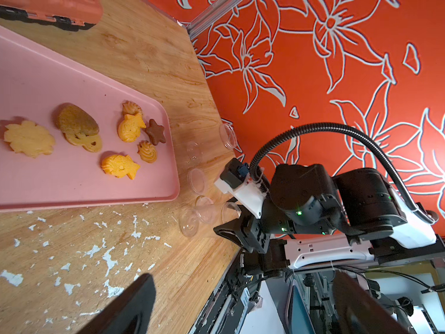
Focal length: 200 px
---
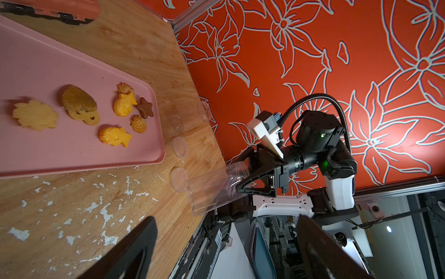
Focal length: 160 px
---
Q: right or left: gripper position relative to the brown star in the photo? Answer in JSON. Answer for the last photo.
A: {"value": "right"}
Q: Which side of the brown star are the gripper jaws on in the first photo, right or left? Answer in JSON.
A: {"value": "right"}
